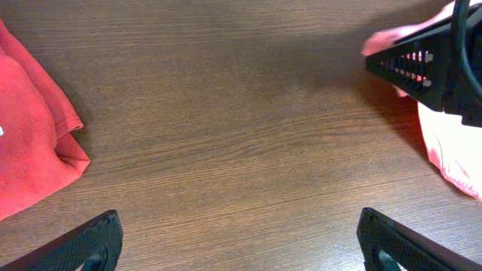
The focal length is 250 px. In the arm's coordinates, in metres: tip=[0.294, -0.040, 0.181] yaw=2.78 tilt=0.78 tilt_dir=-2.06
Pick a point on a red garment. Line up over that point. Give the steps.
Red garment: pixel (44, 159)
Spot straight below the gripper: (219, 217)
Gap right in the picture ≈ -0.180 m
Gap up in the picture ≈ 0.054 m
Picture right, in the arm's axes = (cos(yaw), sin(yaw)) = (cos(2.78), sin(2.78)) = (-0.935, 0.354)
Picture up, in the arm's axes = (-sin(yaw), cos(yaw)) = (-0.354, -0.935)
Move = gap right * picture right + gap up * picture up = -0.180 * (-0.935, 0.354) + 0.054 * (-0.354, -0.935) = (0.149, -0.114) m
Goal = tip + move = (0.294, -0.040) + (0.149, -0.114) = (0.443, -0.154) m
Distance to move = sqrt(0.149^2 + (-0.114)^2) = 0.188 m
Lined up to begin with (within 0.02 m)? 0.188 >= 0.02, so no
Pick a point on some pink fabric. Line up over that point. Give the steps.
Pink fabric: pixel (453, 138)
Spot straight below the gripper: (219, 217)
Gap right in the picture ≈ 0.333 m
Gap up in the picture ≈ 0.110 m
Picture right, in the arm's axes = (cos(yaw), sin(yaw)) = (cos(2.78), sin(2.78)) = (-0.935, 0.354)
Picture up, in the arm's axes = (-sin(yaw), cos(yaw)) = (-0.354, -0.935)
Move = gap right * picture right + gap up * picture up = 0.333 * (-0.935, 0.354) + 0.110 * (-0.354, -0.935) = (-0.350, 0.015) m
Goal = tip + move = (0.294, -0.040) + (-0.350, 0.015) = (-0.056, -0.025) m
Distance to move = sqrt((-0.350)^2 + 0.015^2) = 0.350 m
Lined up to begin with (within 0.02 m)? 0.350 >= 0.02, so no
